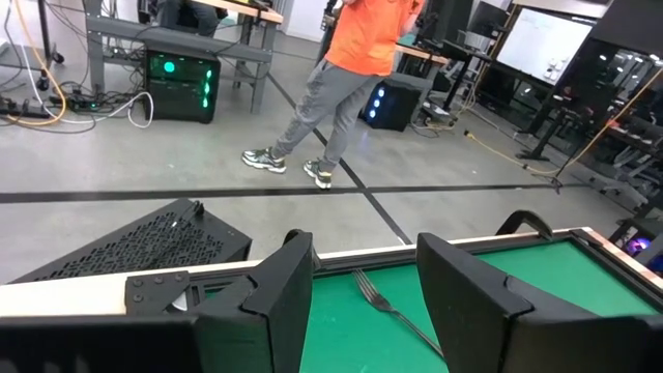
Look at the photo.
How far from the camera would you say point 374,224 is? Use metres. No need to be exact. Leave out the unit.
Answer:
2.09
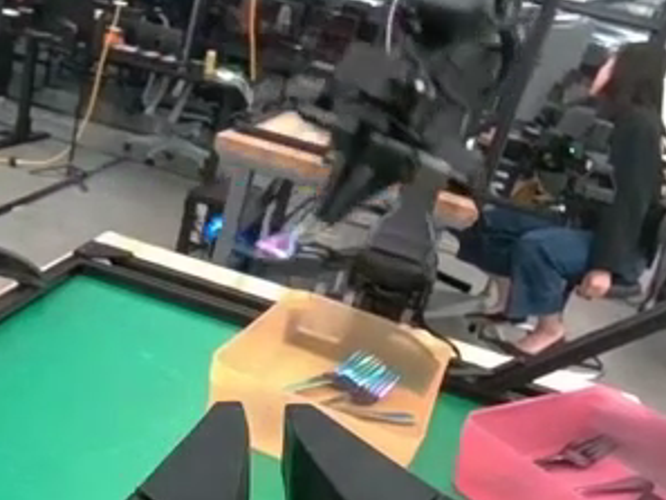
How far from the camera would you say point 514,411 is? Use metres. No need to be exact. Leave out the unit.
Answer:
0.71
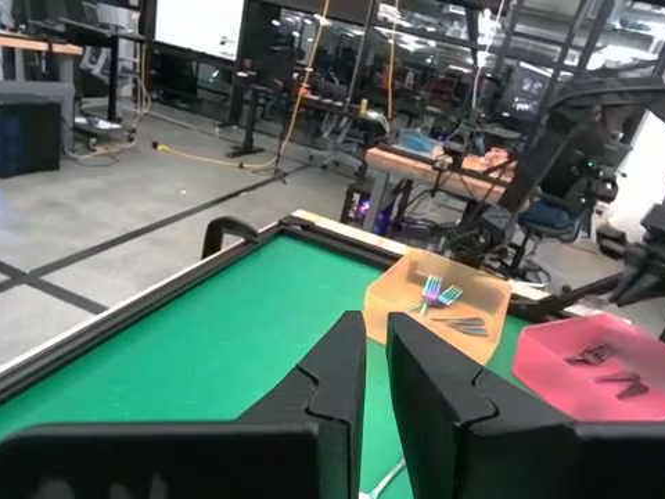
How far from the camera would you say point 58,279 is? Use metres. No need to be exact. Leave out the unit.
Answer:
2.01
